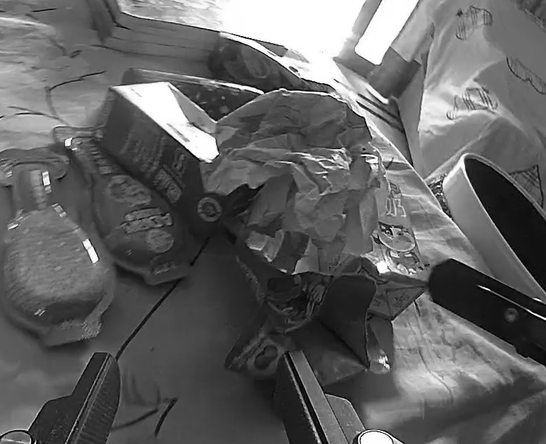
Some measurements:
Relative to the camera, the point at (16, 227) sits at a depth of 144 mm.
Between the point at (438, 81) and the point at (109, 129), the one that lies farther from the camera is the point at (438, 81).
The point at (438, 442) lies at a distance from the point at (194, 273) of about 144 mm.
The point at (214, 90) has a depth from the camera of 255 mm.
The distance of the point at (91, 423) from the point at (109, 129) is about 155 mm.
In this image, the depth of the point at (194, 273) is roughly 184 mm.
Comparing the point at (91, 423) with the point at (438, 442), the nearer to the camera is the point at (91, 423).
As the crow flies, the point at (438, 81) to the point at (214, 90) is 1587 mm.
